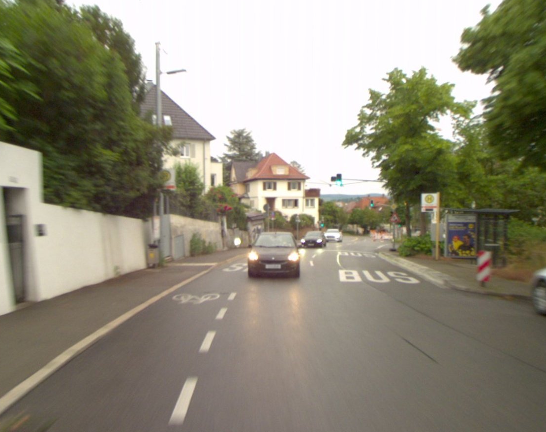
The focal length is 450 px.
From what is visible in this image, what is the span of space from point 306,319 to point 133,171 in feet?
27.1

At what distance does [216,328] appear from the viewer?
722 centimetres

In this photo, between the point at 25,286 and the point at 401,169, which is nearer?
the point at 25,286

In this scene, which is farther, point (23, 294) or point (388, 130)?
point (388, 130)

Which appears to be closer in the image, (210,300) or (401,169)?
(210,300)

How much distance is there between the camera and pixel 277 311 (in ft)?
29.7

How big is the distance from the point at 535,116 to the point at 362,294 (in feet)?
18.7

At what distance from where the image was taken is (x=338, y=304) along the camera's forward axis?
9.90 metres

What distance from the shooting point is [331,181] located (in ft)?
128

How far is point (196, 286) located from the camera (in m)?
12.5

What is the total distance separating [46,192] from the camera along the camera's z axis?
31.6 feet

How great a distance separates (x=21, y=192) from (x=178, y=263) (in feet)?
37.2

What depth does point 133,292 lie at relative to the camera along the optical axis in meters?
10.9

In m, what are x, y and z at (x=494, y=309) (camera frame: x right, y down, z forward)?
(5.24, 2.27, 11.36)

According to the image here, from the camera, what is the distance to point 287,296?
36.4 feet

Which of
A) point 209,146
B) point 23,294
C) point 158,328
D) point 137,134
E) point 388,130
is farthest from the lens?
point 209,146

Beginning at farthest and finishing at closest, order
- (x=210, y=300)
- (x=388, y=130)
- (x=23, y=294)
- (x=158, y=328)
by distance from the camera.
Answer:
(x=388, y=130)
(x=210, y=300)
(x=23, y=294)
(x=158, y=328)

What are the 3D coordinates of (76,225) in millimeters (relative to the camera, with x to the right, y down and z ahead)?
(-4993, 233, 10766)

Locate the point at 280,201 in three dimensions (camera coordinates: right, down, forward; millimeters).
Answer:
(464, -2265, 72523)

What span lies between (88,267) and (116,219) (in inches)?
104

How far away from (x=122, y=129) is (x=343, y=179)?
28.2 metres

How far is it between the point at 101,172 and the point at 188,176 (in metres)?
11.7

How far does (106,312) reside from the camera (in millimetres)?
8388
